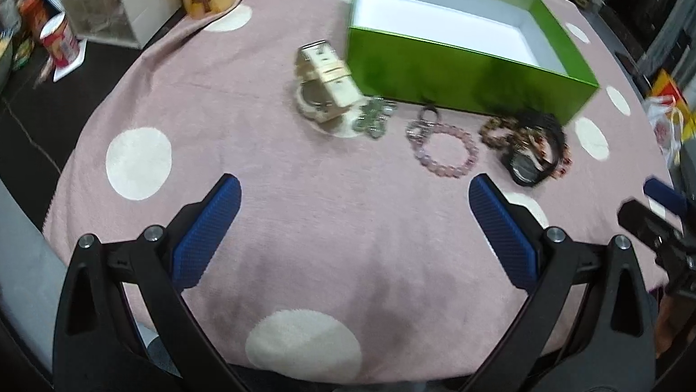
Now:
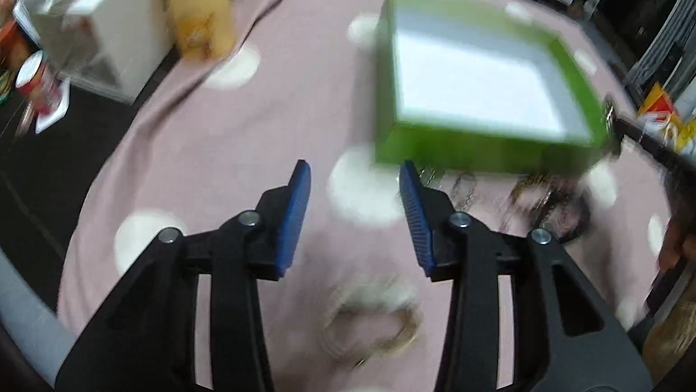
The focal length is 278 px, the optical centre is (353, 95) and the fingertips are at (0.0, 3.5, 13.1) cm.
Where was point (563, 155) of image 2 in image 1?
[536, 92]
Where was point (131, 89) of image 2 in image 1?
[142, 36]
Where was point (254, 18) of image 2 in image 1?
out of view
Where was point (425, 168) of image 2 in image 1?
[387, 99]
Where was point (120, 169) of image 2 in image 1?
[124, 90]
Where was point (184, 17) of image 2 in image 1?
out of view
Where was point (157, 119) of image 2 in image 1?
[161, 55]
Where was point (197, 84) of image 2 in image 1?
[198, 30]
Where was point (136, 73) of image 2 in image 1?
[147, 23]
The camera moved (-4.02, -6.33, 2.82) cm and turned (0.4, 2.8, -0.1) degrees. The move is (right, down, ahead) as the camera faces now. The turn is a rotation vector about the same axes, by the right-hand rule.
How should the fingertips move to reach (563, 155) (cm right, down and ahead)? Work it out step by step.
In image 1: (536, 92)
Lens distortion: too large to triangulate
Estimated depth ≈ 20.9 cm
Right of the camera ≈ 20.4 cm
Down from the camera ≈ 5.8 cm
From the fingertips = (right, down, depth) − fingertips = (20.4, 5.8, 20.9) − (0.0, 3.5, 13.1) = (20.4, 2.3, 7.8) cm
If I closed now, would that point be between the fingertips? no
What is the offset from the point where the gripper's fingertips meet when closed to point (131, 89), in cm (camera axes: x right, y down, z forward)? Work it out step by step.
In image 1: (142, 36)
Lens distortion: too large to triangulate
Estimated depth ≈ 21.9 cm
Right of the camera ≈ -22.9 cm
Down from the camera ≈ -0.7 cm
From the fingertips = (right, down, depth) − fingertips = (-22.9, -0.7, 21.9) − (0.0, 3.5, 13.1) = (-22.9, -4.2, 8.8) cm
If I closed now, would that point be between the fingertips? no
